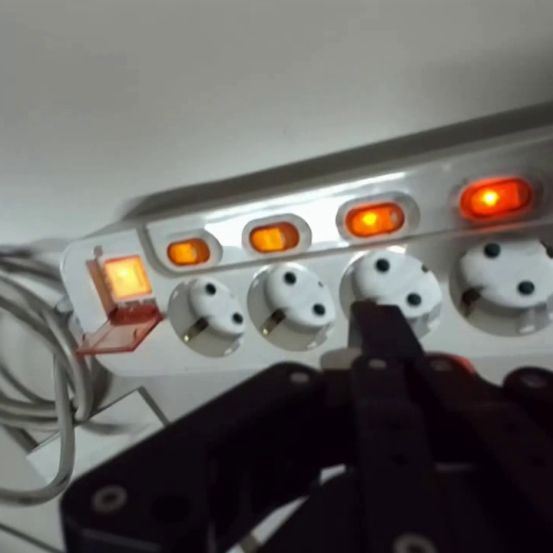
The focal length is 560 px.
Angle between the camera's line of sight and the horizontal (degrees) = 58
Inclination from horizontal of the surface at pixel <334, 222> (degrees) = 3
